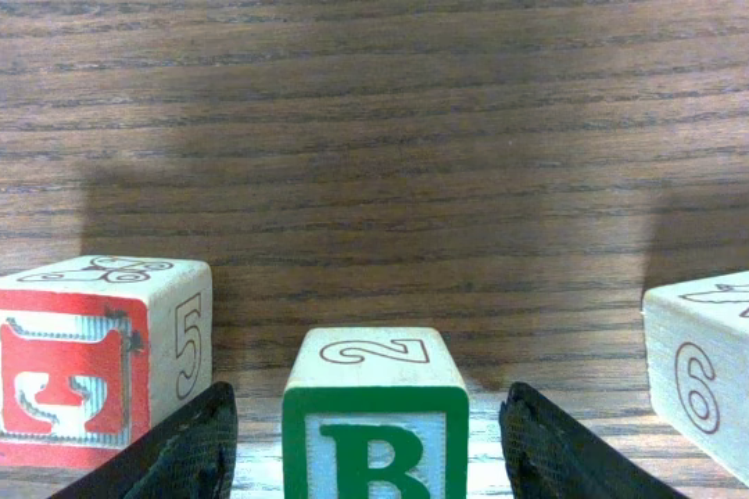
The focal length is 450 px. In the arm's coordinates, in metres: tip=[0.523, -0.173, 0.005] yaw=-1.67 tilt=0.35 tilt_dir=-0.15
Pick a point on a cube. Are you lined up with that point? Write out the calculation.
Cube: pixel (376, 404)
Spot straight below the gripper: (360, 409)
Gap right in the picture ≈ 0.002 m
Gap up in the picture ≈ 0.013 m
Picture right, in the arm's axes = (cos(yaw), sin(yaw)) = (cos(-1.67), sin(-1.67)) = (-0.099, -0.995)
Picture up, in the arm's axes = (-sin(yaw), cos(yaw)) = (0.995, -0.099)
Move = gap right * picture right + gap up * picture up = 0.002 * (-0.099, -0.995) + 0.013 * (0.995, -0.099) = (0.013, -0.003) m
Target = tip + move = (0.523, -0.173) + (0.013, -0.003) = (0.536, -0.176) m
Distance to move = sqrt(0.013^2 + (-0.003)^2) = 0.013 m
Lined up (within 0.02 m)? 0.013 < 0.02, so yes
